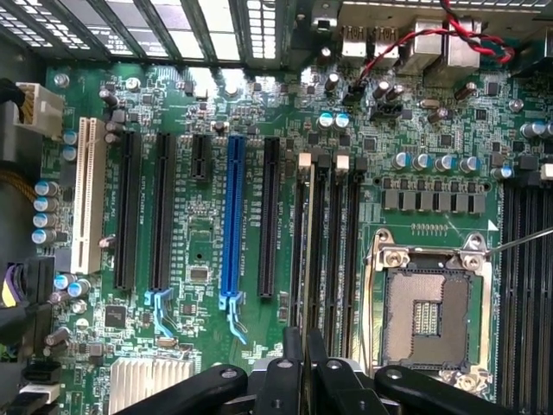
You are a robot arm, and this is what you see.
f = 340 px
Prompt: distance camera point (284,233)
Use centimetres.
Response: 20 centimeters

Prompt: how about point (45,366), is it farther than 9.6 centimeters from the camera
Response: yes

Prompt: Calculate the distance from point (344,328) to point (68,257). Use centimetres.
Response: 17 centimeters

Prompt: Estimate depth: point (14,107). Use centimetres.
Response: 18 centimeters

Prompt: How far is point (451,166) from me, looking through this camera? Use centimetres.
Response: 19 centimeters

